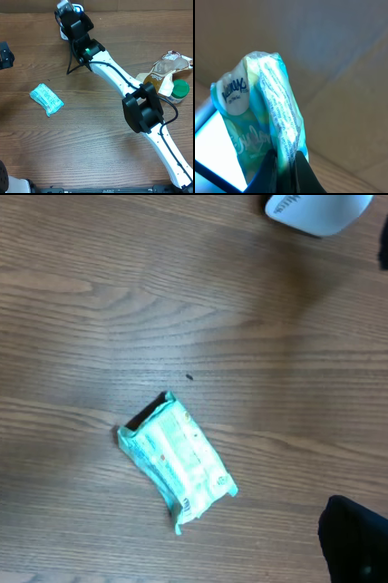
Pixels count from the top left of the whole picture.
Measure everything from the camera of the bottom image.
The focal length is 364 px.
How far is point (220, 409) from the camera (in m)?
0.380
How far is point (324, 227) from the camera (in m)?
0.383
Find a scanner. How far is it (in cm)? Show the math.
Pixel: (312, 202)
Edge pixels: (262, 209), (365, 209)
Span in pixels = 365 - 262 = 103 px
Real span ≈ 9.8 cm
Depth = focal length · real span / span in pixels = 364 · 9.8 / 103 = 34.6 cm
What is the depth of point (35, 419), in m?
0.343
